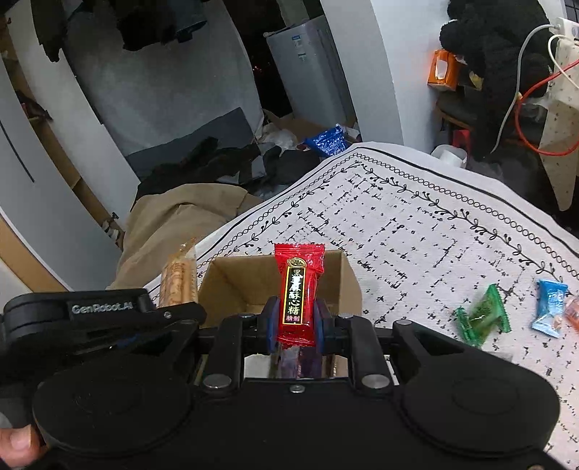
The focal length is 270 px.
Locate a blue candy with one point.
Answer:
(550, 303)

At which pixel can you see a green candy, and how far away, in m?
(481, 318), 0.207 m

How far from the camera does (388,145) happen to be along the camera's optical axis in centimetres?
50.8

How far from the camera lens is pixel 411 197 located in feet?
1.283

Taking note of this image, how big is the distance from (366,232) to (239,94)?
1.735 meters

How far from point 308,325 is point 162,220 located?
30.32 inches

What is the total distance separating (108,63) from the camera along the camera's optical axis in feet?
3.597

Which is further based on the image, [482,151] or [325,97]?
[325,97]

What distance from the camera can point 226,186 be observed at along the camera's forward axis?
0.931m

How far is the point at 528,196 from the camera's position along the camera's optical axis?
596mm

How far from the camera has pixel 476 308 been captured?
220 mm

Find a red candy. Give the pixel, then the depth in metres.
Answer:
(297, 289), 0.137 metres

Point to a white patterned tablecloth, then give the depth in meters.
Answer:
(415, 224), 0.356 meters

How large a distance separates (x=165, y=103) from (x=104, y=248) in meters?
1.004

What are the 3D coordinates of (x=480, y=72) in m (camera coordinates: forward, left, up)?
(0.508, -0.499, 0.453)

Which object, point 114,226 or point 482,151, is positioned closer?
point 482,151

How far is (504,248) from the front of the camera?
0.270 metres

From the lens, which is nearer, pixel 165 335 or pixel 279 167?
pixel 165 335

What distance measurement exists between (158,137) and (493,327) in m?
1.935

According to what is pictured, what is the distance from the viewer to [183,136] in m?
1.658

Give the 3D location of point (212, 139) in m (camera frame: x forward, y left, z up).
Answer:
(1.662, 0.571, 0.656)
